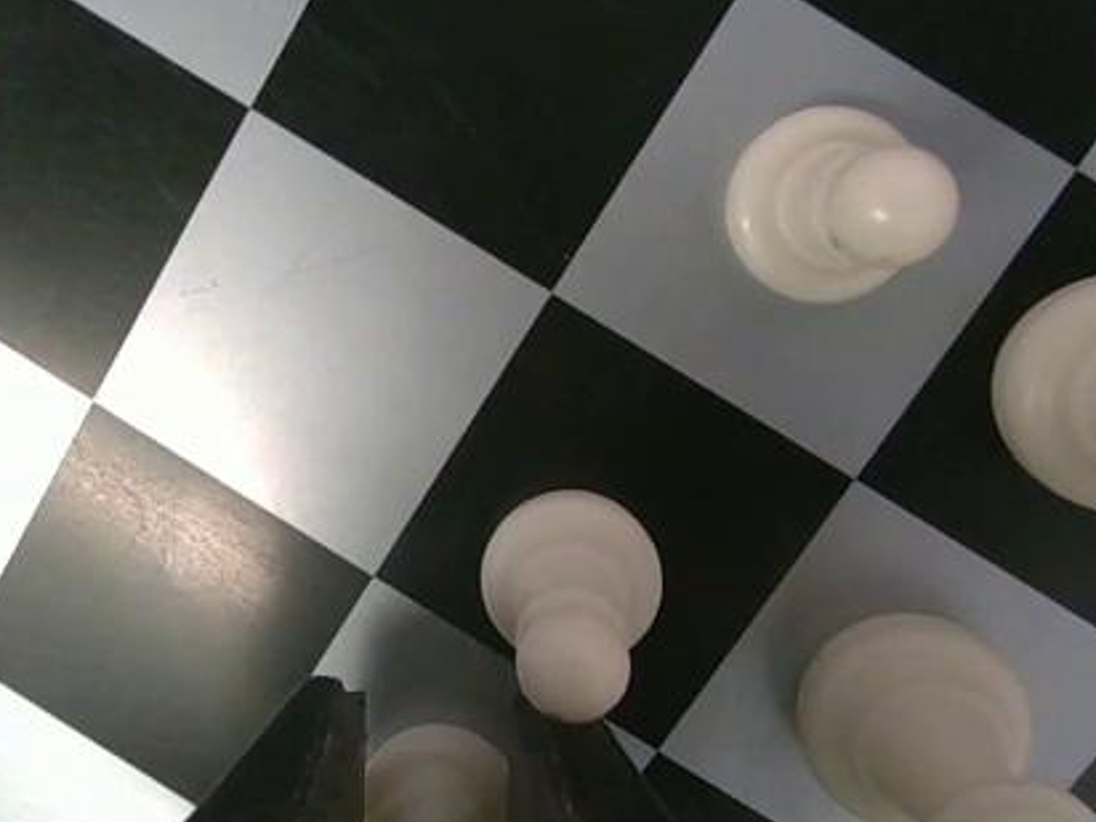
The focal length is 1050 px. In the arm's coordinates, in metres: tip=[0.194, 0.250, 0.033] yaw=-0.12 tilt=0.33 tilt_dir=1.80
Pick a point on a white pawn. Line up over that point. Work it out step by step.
White pawn: at (573, 578)
Going straight down, the gripper lands at: (448, 734)
Offset right in the picture ≈ 0.011 m
Offset up in the picture ≈ 0.018 m
Picture right, in the arm's axes = (cos(yaw), sin(yaw)) = (cos(-0.12), sin(-0.12)) = (0.993, -0.120)
Picture up, in the arm's axes = (-sin(yaw), cos(yaw)) = (0.120, 0.993)
Move = offset right * picture right + offset up * picture up = 0.011 * (0.993, -0.120) + 0.018 * (0.120, 0.993) = (0.013, 0.017) m
Target = tip + move = (0.194, 0.250) + (0.013, 0.017) = (0.207, 0.267) m
Distance to move = sqrt(0.013^2 + 0.017^2) = 0.021 m
Lined up already (within 0.02 m)? 0.021 >= 0.02, so no
